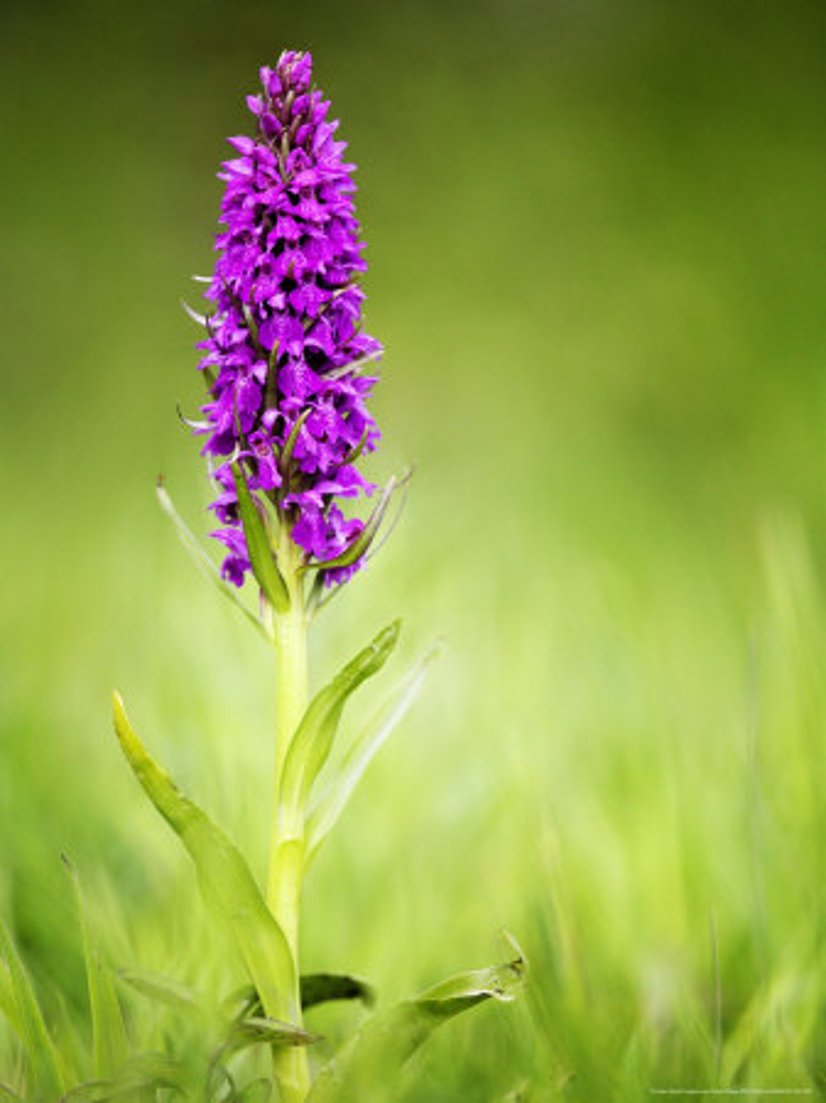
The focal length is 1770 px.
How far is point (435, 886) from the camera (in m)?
0.460
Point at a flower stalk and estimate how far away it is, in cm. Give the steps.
Pixel: (287, 849)
Edge pixels: (287, 530), (287, 1099)
Span in the image = 1099 - 530 = 569 px
Real span: about 11.2 cm
Depth = focal length * real span / span in the image = 1770 * 11.2 / 569 = 34.8 cm
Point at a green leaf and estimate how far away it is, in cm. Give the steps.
Pixel: (219, 878)
Edge pixels: (116, 694), (297, 1013)
Span in the image = sqrt((297 - 116)^2 + (1013 - 694)^2) = 367 px
Real span: about 6.9 cm
Depth = focal length * real span / span in the image = 1770 * 6.9 / 367 = 33.3 cm
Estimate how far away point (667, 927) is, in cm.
43.1
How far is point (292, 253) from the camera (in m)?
0.341
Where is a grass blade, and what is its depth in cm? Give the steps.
Pixel: (101, 996)
Edge pixels: (64, 856), (113, 1072)
Span in the image = sqrt((113 - 64)^2 + (1072 - 856)^2) = 221 px
Real span: about 4.1 cm
Depth = focal length * real span / span in the image = 1770 * 4.1 / 221 = 32.8 cm
